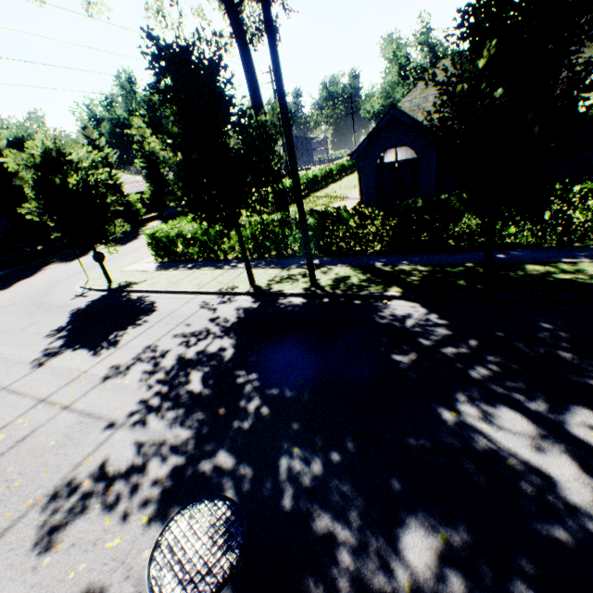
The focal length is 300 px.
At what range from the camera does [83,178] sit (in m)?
11.5

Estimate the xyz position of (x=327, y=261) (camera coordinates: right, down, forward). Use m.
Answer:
(1.18, -1.32, 11.25)

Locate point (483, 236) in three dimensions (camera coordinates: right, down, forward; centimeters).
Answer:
(618, -198, 982)

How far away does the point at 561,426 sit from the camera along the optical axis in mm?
3980

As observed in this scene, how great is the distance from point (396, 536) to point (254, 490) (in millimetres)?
1793

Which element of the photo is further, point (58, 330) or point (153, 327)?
point (58, 330)

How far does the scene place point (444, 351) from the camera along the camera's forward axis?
5730mm

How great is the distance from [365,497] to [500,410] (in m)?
2.42

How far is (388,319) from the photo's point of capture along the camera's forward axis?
280 inches

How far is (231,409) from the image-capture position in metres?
5.37

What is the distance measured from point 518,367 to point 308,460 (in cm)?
388

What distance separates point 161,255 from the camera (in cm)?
1625

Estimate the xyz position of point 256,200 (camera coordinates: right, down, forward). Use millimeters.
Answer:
(-1270, -3022, 9344)

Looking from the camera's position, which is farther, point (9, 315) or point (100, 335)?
point (9, 315)

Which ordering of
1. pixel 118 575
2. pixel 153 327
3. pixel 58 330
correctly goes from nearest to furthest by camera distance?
pixel 118 575, pixel 153 327, pixel 58 330

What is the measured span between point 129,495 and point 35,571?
3.60ft

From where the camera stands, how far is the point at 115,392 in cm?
645

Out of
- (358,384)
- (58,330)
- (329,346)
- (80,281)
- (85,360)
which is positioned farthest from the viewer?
(80,281)

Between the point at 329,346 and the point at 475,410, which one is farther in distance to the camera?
the point at 329,346

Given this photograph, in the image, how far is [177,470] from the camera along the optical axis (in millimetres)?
4426

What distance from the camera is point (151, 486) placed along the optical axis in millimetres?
4258

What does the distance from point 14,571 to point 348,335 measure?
6113mm

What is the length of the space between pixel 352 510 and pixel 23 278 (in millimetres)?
24289
